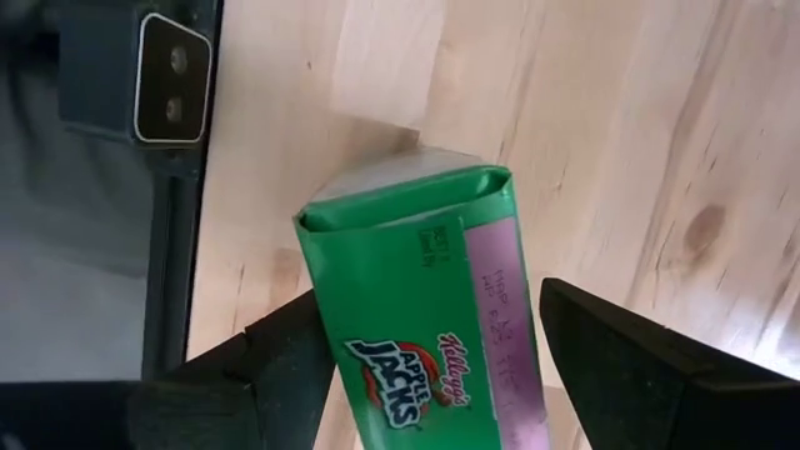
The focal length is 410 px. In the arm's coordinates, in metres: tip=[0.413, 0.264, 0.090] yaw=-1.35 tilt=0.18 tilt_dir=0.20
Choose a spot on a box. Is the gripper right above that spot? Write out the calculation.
Box: pixel (413, 311)
Spot straight below the gripper: (447, 295)
Gap right in the image ~ -0.009 m
Gap up in the image ~ 0.008 m, ignoring height (the point only appears below the landing spot because of the viewpoint)
Image right, in the arm's axes = (cos(yaw), sin(yaw)) = (cos(-1.35), sin(-1.35)) = (0.219, -0.976)
Image up, in the arm's axes = (-sin(yaw), cos(yaw)) = (0.976, 0.219)
Move = gap right * image right + gap up * image up = -0.009 * (0.219, -0.976) + 0.008 * (0.976, 0.219) = (0.006, 0.011) m
New position = tip + move = (0.413, 0.264) + (0.006, 0.011) = (0.419, 0.275) m
Length of the move = sqrt(0.006**2 + 0.011**2) = 0.013 m
Lined up (within 0.02 m)? 0.013 < 0.02, so yes
